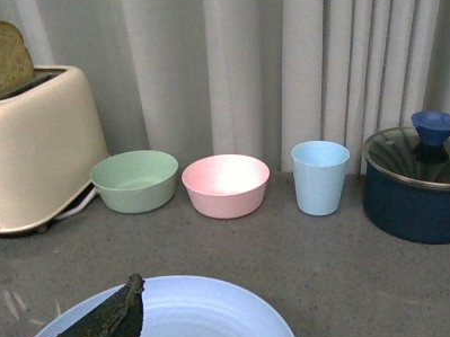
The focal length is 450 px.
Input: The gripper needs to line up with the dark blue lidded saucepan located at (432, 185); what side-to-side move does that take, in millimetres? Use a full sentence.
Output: Measured left/right from the fingertips, the dark blue lidded saucepan located at (432, 185) sits 151 mm to the right.
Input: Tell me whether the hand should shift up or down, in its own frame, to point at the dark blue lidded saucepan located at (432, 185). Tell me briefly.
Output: Move the gripper down.
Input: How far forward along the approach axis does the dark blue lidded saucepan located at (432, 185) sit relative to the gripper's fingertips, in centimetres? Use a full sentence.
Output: To be level with the dark blue lidded saucepan located at (432, 185), the gripper must still advance 35.9 cm.
